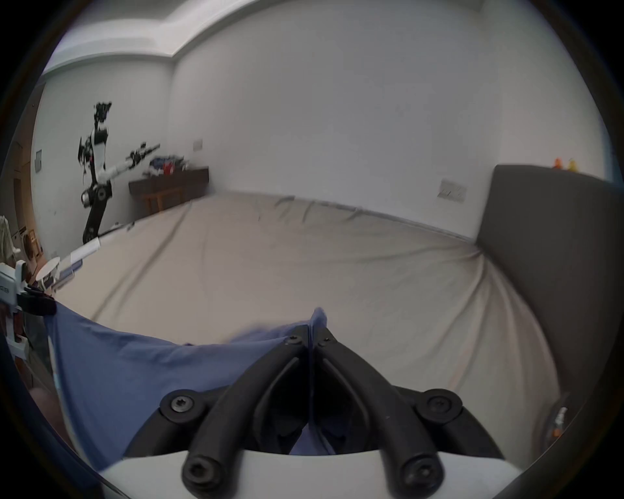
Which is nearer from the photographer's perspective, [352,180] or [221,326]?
[221,326]

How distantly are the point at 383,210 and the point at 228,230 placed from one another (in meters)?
0.869

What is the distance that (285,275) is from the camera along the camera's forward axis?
0.474 meters

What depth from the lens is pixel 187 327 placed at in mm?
289

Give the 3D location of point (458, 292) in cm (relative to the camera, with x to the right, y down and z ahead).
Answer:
(42.5, 12.5, 41.7)

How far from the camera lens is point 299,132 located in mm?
1055

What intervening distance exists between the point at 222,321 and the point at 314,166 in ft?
3.495

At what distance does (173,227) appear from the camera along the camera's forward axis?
716mm

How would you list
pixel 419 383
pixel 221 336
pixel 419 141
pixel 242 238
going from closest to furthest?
pixel 419 383, pixel 221 336, pixel 242 238, pixel 419 141

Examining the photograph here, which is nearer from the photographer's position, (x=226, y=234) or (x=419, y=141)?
(x=226, y=234)

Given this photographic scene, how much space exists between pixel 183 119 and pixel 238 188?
1200 millimetres

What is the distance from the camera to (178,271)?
1.439 feet

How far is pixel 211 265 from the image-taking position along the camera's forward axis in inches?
19.06

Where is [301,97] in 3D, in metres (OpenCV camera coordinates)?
(-0.071, -0.994, 0.940)

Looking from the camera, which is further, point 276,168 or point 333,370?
point 276,168

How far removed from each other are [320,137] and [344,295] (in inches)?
39.68

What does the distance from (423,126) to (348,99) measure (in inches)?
18.32

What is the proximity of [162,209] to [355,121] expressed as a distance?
1.559 m

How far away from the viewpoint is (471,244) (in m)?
0.771

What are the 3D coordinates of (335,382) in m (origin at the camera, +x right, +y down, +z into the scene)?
(0.010, 0.056, 0.065)

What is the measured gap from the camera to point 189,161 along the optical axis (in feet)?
5.084

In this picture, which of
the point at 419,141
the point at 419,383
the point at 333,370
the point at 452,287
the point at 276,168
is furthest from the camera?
the point at 276,168

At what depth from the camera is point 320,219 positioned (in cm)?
88.8
